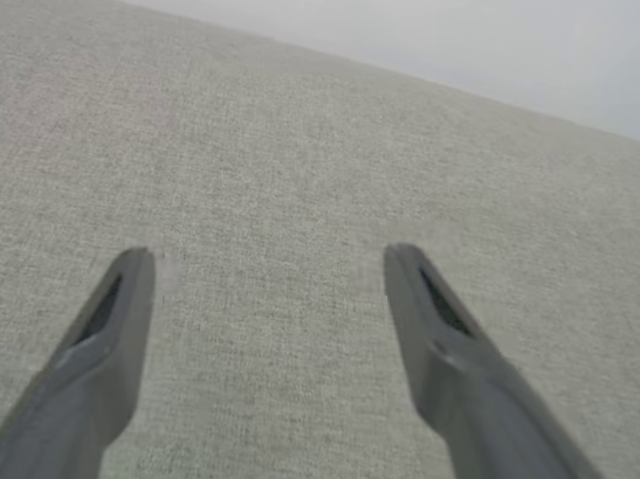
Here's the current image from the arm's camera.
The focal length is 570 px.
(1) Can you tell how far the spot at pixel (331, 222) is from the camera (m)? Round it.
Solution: I'd estimate 0.25 meters.
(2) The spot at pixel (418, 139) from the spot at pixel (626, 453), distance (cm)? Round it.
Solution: ~18 centimeters
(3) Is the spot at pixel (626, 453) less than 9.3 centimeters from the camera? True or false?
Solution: false
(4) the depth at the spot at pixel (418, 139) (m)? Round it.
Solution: 0.33 meters, roughly.
